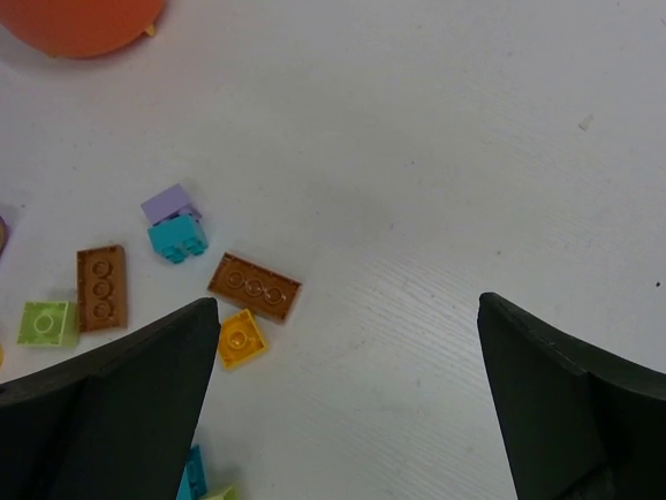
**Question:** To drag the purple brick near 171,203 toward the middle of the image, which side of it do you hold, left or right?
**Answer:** Right

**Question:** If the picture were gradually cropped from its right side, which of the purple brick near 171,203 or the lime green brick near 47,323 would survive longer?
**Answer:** The lime green brick

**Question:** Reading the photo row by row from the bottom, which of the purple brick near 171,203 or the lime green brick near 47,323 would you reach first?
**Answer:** The lime green brick

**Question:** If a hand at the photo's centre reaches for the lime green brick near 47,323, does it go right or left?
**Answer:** Left

